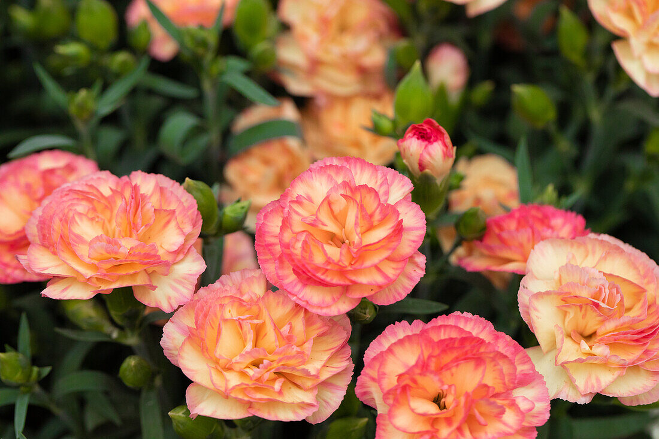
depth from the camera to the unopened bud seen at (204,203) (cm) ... 27.9
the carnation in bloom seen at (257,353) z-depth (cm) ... 24.3
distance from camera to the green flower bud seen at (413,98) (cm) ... 31.6
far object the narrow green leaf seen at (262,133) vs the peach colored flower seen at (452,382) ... narrow green leaf
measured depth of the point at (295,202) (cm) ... 25.3
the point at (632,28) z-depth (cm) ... 32.7
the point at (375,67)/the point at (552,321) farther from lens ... point at (375,67)
